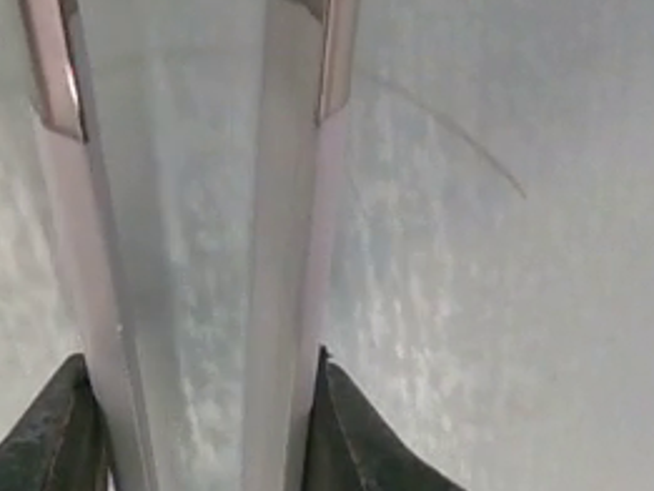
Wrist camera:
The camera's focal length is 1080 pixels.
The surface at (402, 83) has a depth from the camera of 5.0 in.
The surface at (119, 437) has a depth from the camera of 5.6 in.
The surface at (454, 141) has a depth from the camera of 5.3 in.
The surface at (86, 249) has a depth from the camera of 5.4 in.
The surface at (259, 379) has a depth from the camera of 6.2 in.
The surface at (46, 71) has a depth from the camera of 4.7 in.
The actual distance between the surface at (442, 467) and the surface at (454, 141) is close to 2.7 in.
